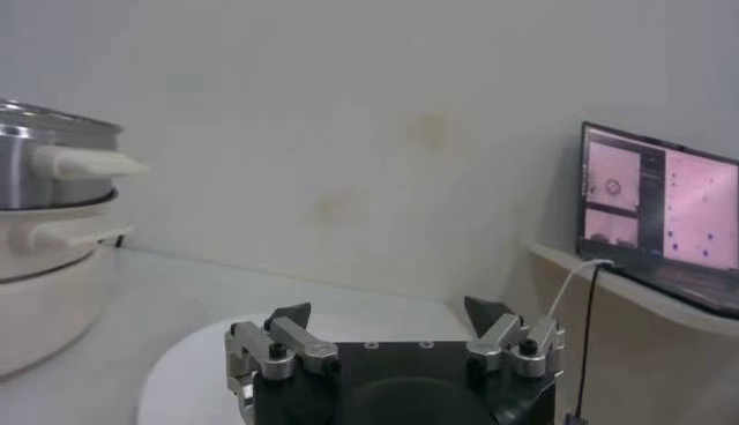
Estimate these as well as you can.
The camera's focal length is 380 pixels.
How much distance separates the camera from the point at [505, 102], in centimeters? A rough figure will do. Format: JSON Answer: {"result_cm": 71}
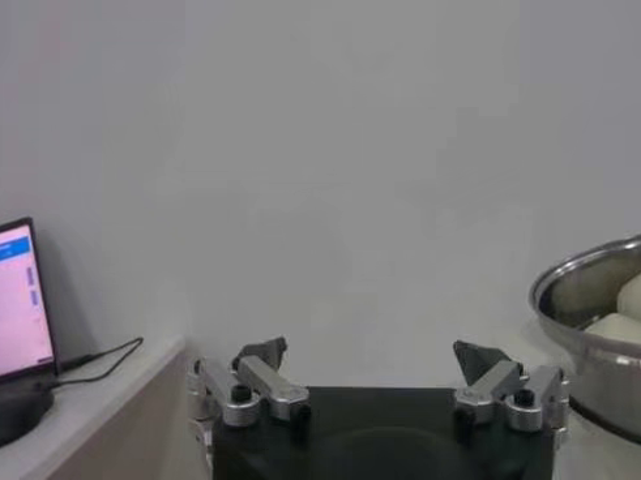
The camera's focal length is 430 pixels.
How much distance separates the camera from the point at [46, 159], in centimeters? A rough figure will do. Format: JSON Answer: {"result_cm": 70}
